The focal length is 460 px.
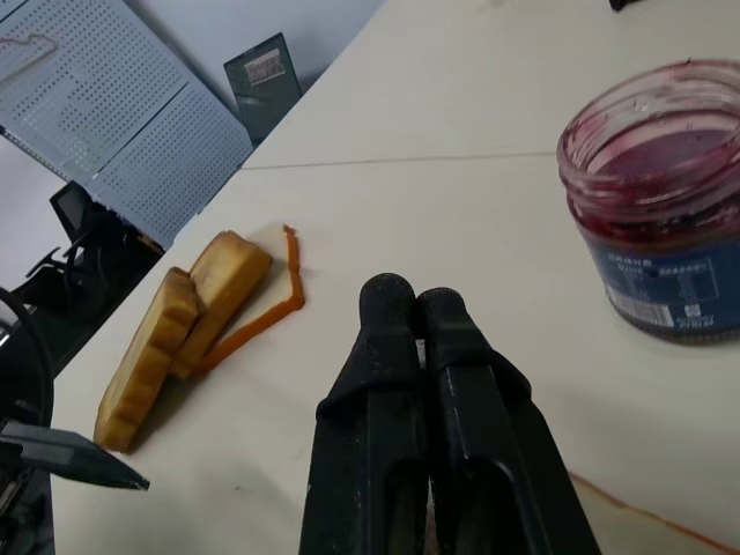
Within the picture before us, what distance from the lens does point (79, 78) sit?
1241mm

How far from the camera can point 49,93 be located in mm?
1217

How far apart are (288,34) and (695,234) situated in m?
1.05

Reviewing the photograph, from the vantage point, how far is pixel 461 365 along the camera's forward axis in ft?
0.23

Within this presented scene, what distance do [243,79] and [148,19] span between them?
0.51m

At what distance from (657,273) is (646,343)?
0.04 metres

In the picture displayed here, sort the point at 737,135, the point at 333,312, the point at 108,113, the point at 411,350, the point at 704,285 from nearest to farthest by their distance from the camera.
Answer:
the point at 411,350, the point at 737,135, the point at 704,285, the point at 333,312, the point at 108,113

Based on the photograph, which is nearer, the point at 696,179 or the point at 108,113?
the point at 696,179

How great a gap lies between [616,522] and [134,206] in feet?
4.89

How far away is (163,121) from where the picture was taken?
137.4cm

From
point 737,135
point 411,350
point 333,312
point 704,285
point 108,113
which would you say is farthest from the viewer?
point 108,113

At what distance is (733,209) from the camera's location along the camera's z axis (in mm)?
121

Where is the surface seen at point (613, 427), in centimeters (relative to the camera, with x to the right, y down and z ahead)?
(8.9, 5.2, 16.1)

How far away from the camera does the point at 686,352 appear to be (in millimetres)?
162

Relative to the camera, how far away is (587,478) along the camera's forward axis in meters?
0.16

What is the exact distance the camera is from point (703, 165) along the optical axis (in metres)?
0.12

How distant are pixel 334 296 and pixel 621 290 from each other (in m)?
0.19

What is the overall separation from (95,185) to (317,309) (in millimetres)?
1283

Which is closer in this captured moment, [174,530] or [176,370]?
[174,530]

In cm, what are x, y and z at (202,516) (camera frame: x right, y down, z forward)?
(-9.0, 13.4, 25.7)

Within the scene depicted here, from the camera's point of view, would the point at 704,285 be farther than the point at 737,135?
Yes

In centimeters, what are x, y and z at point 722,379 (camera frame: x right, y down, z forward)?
(12.0, 3.3, 15.1)

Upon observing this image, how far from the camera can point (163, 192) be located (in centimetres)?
141.5
